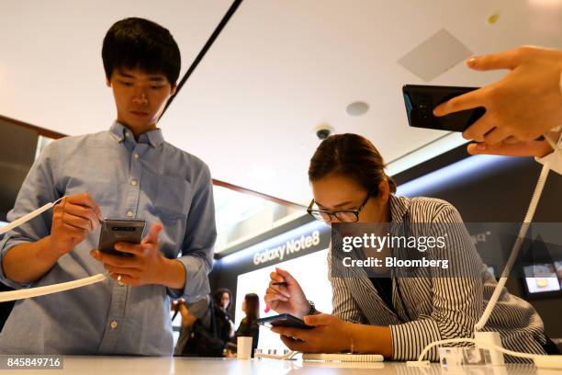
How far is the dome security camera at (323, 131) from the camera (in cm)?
393.8
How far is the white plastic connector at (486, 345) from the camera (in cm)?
74.1
